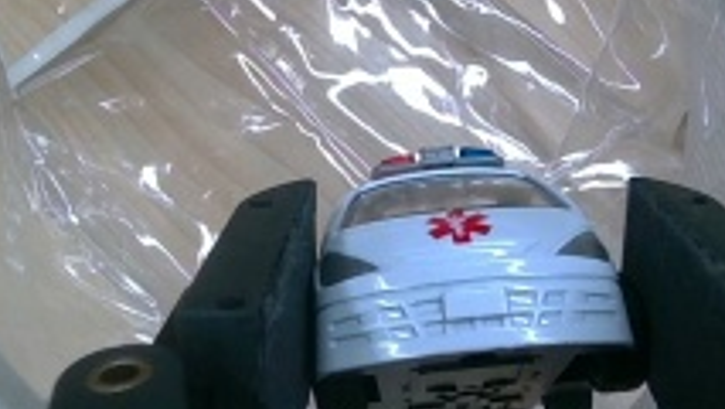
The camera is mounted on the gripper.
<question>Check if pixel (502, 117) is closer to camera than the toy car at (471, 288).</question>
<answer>No</answer>
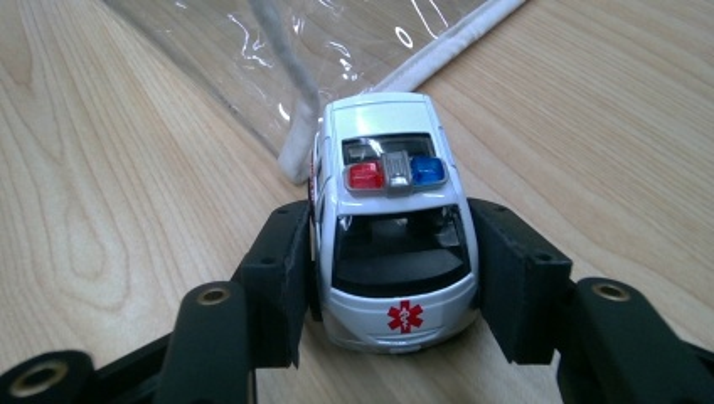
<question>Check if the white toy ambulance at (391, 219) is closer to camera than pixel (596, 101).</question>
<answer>Yes</answer>
